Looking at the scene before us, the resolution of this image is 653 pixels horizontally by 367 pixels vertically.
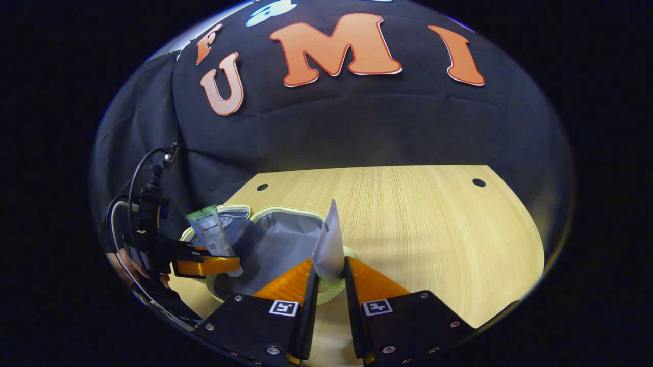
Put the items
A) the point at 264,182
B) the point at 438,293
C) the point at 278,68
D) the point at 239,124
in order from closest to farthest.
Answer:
the point at 438,293
the point at 278,68
the point at 239,124
the point at 264,182

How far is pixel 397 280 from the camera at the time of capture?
0.807 ft

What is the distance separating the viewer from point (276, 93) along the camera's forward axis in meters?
0.438

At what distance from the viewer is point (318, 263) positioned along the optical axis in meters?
0.103

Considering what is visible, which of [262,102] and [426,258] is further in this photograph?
[262,102]

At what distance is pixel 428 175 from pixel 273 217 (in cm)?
52.2

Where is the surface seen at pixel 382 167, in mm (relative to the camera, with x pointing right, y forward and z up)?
(203, 601, 88)

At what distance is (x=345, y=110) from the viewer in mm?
454

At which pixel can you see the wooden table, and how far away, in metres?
(423, 213), 0.373 metres

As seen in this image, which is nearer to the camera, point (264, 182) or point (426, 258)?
point (426, 258)

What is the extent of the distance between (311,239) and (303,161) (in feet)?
1.277

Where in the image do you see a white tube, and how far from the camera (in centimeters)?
(329, 244), 11.2 centimeters

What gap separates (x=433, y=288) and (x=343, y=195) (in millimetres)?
389

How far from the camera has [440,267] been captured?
0.776ft

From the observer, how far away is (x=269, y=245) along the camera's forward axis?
36.3 cm

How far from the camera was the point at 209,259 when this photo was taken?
0.604 feet

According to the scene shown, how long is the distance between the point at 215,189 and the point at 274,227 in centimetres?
67.3

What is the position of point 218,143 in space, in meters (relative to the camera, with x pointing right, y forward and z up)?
(-0.546, 0.649, 0.251)

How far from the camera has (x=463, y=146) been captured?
16.77 inches
